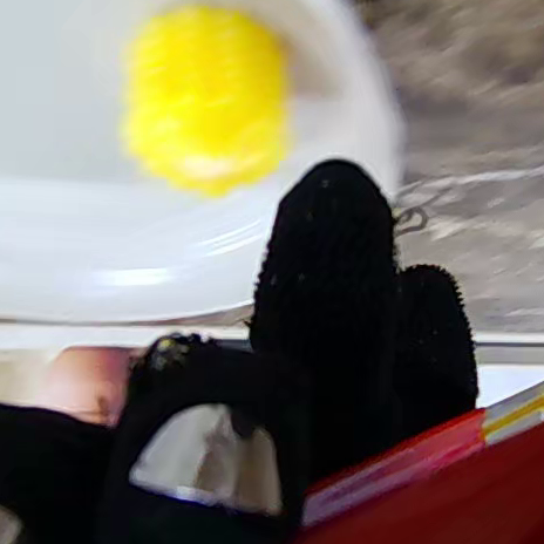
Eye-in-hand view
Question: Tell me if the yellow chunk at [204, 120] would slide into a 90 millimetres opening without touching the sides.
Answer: yes

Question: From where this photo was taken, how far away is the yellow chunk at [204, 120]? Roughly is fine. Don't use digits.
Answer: one hundred fifty-eight millimetres

